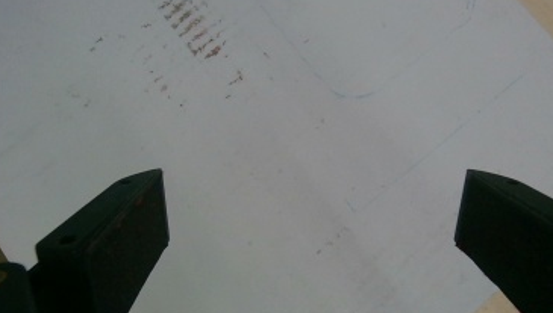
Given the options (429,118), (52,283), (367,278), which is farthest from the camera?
(429,118)

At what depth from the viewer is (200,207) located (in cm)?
27.5

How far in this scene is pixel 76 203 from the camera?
0.898 ft

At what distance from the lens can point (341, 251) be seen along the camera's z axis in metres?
0.271

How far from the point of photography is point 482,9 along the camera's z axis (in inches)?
12.38

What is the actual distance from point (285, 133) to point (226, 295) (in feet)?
0.471

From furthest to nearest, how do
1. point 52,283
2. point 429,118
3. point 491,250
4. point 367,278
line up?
point 429,118, point 367,278, point 491,250, point 52,283

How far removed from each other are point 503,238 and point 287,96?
233 millimetres

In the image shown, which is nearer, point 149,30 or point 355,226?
point 355,226

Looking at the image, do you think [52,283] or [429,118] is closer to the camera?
[52,283]

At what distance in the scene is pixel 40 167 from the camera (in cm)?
27.9

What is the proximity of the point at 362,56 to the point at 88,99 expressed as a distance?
24.8 centimetres

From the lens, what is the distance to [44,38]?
0.982 ft

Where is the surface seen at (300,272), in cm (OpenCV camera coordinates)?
(2.0, 9.6, 26.8)

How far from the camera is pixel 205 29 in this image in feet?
0.995

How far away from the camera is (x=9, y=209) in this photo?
272mm

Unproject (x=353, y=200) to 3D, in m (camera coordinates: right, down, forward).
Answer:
(0.066, 0.038, 0.279)

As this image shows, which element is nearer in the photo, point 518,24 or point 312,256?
point 312,256

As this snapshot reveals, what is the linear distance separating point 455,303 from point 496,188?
23.8 centimetres

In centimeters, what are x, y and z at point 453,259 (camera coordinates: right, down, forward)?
(15.0, 8.7, 27.2)

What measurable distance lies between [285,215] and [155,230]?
0.196 meters

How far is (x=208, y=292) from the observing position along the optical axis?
0.264m

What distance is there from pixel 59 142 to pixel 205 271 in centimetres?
16.7
